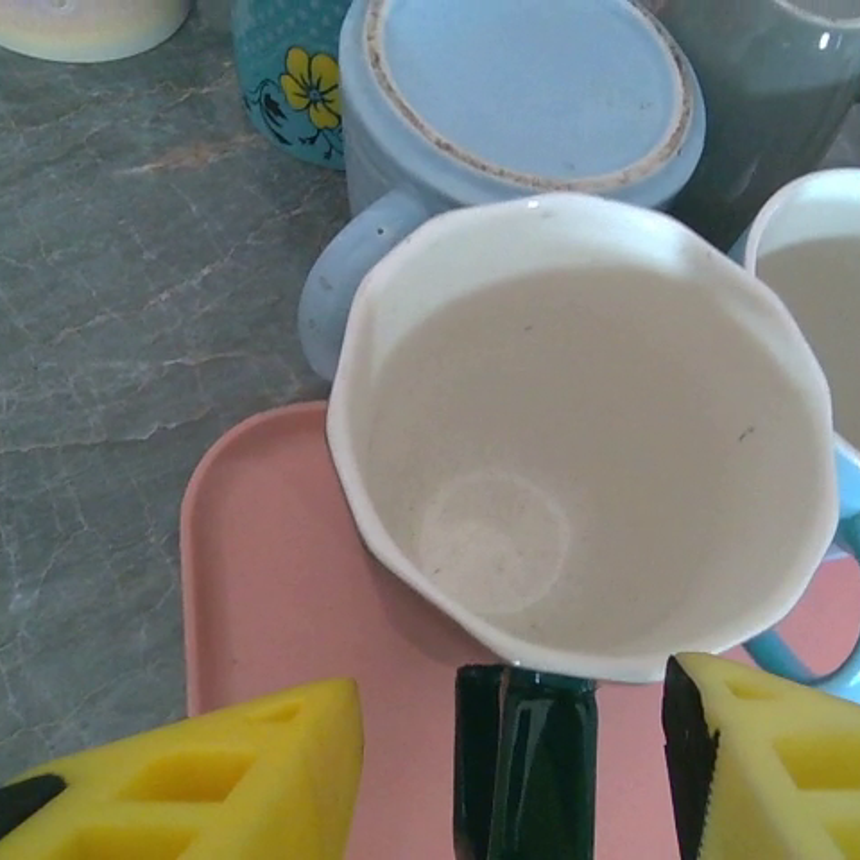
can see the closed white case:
false
pixel of the upturned blue mug:
520,81
